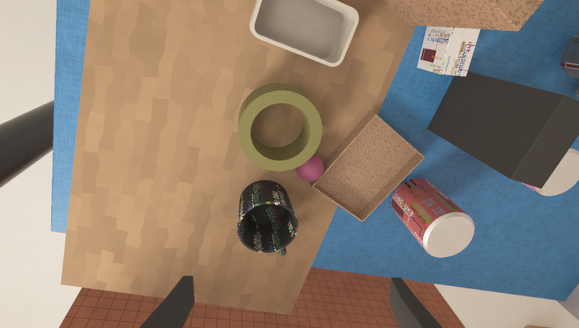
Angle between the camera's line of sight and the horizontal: 65 deg
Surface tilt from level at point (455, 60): 0 deg
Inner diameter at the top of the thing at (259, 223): 7.5 centimetres
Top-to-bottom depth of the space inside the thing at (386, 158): 2.0 centimetres
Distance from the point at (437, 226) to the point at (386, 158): 12.4 centimetres
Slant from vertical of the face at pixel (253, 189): 3 deg
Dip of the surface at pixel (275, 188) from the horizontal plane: 87 deg
